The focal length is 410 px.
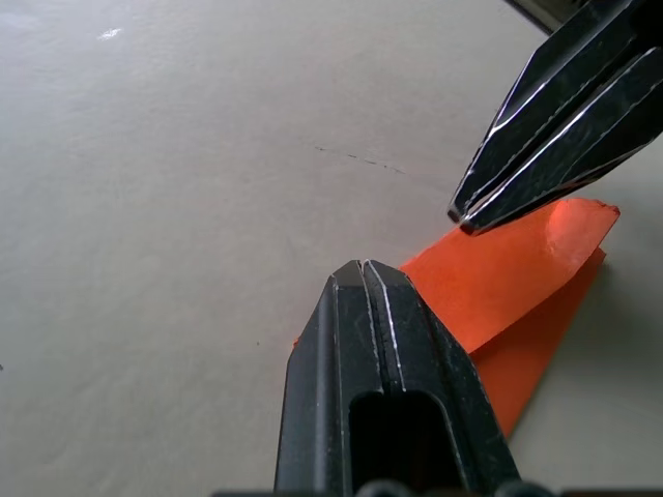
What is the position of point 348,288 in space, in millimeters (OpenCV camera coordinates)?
(3, 8, 79)

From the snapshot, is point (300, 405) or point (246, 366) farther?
point (246, 366)

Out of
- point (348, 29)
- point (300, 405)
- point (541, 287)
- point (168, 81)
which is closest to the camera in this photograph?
point (300, 405)

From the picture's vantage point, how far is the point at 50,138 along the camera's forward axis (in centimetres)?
11.5

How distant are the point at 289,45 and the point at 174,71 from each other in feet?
0.158

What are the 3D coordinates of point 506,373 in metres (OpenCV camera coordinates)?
(0.041, 0.030, 0.096)

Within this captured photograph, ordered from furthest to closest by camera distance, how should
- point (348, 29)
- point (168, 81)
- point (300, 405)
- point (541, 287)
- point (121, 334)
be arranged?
point (348, 29) > point (168, 81) > point (541, 287) > point (121, 334) > point (300, 405)

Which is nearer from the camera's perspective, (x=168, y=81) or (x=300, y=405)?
(x=300, y=405)

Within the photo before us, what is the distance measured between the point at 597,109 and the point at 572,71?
11mm

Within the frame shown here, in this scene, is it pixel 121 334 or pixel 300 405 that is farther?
pixel 121 334

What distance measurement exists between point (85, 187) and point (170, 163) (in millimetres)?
23

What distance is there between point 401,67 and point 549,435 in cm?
14.3

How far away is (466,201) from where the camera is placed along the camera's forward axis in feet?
0.296

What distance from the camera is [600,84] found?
0.088 metres

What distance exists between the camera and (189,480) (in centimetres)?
7.3

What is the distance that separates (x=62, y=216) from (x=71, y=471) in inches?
2.36

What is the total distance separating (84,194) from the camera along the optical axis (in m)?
0.106

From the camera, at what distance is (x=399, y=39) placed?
184mm

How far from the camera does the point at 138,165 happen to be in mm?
115

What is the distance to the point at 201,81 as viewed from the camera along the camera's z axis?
0.143 metres

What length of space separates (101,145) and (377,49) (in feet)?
0.387

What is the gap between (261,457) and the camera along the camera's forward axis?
0.254 feet

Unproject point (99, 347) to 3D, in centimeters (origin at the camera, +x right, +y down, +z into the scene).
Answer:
(-4.8, 2.1, 8.4)
